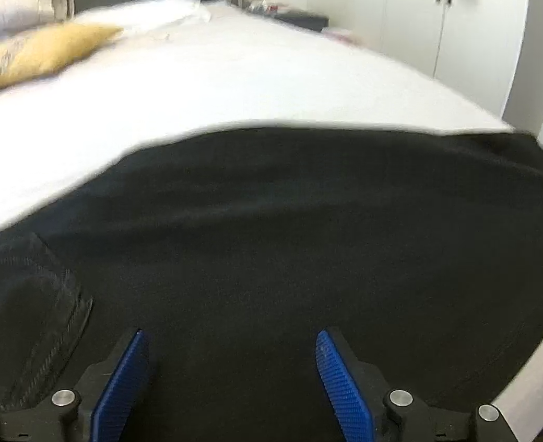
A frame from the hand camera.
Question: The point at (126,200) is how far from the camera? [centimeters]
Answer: 19.9 cm

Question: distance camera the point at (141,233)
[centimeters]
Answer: 17.8 cm

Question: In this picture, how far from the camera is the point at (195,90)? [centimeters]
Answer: 48.5 cm

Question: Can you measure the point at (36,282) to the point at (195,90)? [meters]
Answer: 0.415 m

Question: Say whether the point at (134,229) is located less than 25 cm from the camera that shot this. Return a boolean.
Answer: True

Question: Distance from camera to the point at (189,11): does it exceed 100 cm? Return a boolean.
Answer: True

